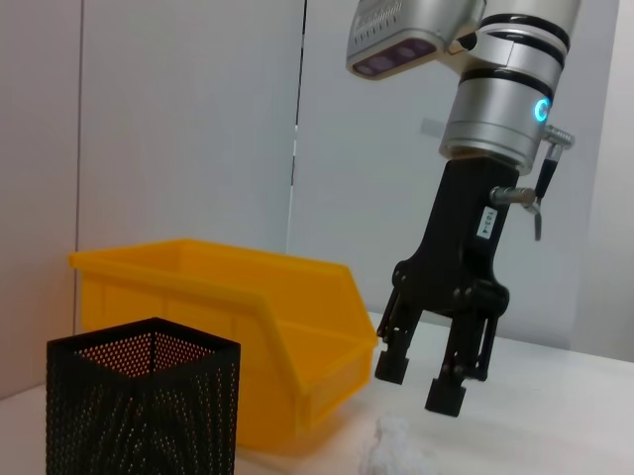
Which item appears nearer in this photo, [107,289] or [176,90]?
[107,289]

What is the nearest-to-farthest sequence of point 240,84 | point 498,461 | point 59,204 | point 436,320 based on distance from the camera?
point 498,461 → point 59,204 → point 240,84 → point 436,320

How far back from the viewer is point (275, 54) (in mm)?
785

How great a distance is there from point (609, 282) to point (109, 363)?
2149 mm

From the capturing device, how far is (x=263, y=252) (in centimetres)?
55.3

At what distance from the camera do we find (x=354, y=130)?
0.831 meters

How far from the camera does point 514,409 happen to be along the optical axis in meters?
0.547

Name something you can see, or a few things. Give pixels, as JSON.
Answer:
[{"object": "paper ball", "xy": [396, 446]}]

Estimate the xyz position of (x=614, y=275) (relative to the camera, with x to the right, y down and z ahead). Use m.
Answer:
(1.066, 0.125, 2.135)

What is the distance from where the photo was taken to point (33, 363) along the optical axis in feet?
1.664

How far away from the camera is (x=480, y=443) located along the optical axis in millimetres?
475

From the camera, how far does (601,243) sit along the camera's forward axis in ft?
7.013

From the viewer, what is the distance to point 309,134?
85.6 cm

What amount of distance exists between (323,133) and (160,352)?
54.4 centimetres

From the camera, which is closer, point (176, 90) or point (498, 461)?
point (498, 461)

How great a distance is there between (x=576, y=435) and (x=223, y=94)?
0.496m

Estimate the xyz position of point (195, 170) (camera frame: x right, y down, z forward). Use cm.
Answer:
(-12.6, -7.6, 66.5)

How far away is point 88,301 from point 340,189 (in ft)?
1.457
